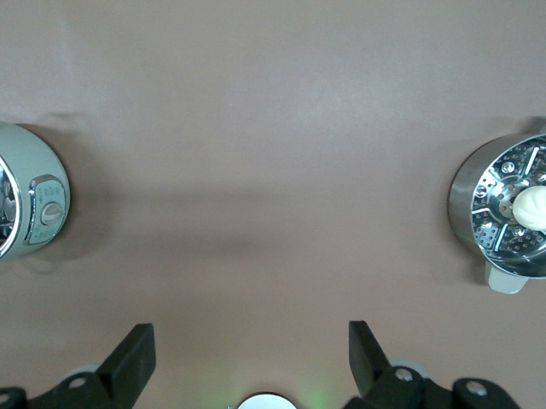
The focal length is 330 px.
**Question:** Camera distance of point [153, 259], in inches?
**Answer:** 25.9

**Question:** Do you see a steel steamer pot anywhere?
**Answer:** yes

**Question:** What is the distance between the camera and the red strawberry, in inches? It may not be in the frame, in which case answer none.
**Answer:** none

